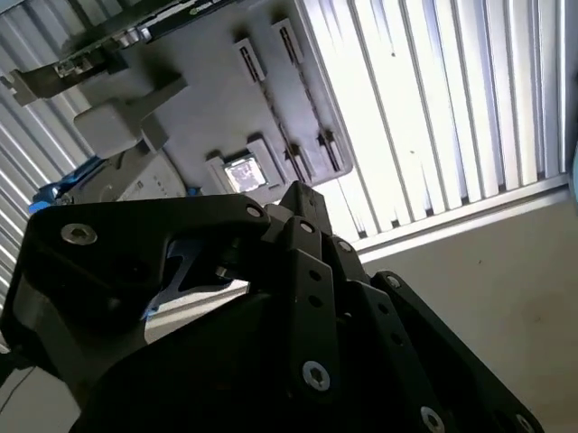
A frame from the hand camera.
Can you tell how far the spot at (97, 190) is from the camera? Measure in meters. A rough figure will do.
Around 0.26 m

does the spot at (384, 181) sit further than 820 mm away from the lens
No

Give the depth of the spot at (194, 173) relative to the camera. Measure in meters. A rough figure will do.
Around 0.37 m

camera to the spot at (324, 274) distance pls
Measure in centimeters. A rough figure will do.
Around 9 cm

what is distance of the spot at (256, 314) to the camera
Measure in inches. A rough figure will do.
Around 3 in

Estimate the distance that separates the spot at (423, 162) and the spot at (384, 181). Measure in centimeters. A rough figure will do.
Around 4 cm

